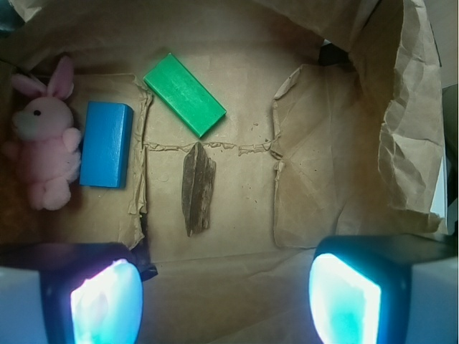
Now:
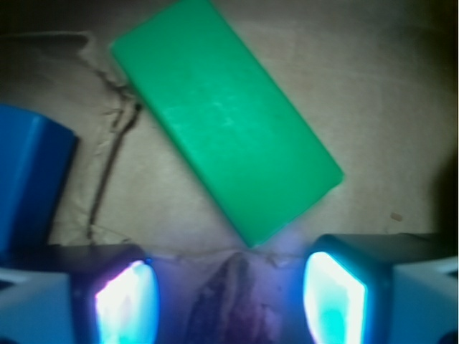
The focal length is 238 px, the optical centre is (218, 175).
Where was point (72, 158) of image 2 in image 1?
[133, 118]
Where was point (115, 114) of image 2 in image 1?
[145, 99]
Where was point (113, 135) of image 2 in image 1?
[146, 107]
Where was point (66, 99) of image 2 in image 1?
[125, 97]
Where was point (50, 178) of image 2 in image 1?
[130, 126]
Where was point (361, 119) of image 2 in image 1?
[239, 88]
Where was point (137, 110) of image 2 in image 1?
[152, 97]
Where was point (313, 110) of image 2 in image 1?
[219, 87]
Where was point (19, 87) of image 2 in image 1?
[104, 94]
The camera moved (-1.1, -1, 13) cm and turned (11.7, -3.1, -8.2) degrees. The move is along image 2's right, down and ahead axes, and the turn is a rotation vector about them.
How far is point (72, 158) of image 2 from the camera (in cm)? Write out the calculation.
Same point in image 1: (133, 118)
Lens distortion: small
Corrected for the turn = (133, 118) rotated by (-11.7, 3.1, 8.2) degrees = (155, 158)
Disparity in x = 155 − 72 = 83 px
Pixels from centre = 155 − 218 = -63 px
Depth = (focal length × move right − pixels from centre × move ahead) / disparity = (238 × (-1.1) − (-63) × 13) / 83 = (-261.8 − (-819)) / 83 = 557.2 / 83 = 6.7 cm
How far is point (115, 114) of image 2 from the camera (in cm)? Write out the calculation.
Same point in image 1: (145, 99)
Lens distortion: small
Corrected for the turn = (145, 99) rotated by (-11.7, 3.1, 8.2) degrees = (169, 142)
Disparity in x = 169 − 115 = 54 px
Pixels from centre = 169 − 218 = -49 px
Depth = (focal length × move right − pixels from centre × move ahead) / disparity = (238 × (-1.1) − (-49) × 13) / 54 = (-261.8 − (-637)) / 54 = 375.2 / 54 = 6.9 cm
